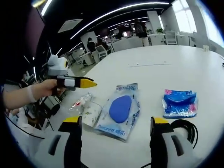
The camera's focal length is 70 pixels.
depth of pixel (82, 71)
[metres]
3.72 m
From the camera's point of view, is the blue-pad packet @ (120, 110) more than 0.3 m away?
no
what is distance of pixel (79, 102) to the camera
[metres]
0.27 m
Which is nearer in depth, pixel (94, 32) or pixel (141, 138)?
pixel (141, 138)
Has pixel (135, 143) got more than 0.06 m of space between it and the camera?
yes
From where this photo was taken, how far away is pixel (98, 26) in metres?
3.86 m
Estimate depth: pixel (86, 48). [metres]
4.55 m
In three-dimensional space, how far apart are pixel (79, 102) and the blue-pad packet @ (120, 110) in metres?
0.17 m
